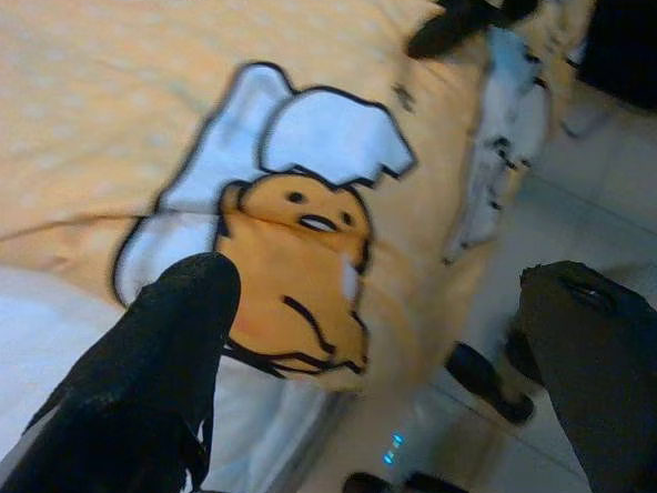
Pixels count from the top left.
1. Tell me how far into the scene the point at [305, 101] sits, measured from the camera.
32.1 centimetres.
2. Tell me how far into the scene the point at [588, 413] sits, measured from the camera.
7.5 centimetres.
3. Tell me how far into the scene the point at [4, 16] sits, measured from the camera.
34.3 centimetres.
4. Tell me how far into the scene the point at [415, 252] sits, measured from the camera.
34.9 centimetres.
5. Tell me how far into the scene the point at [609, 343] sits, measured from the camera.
7.0 centimetres.
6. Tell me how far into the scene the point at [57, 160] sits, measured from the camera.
28.1 centimetres.
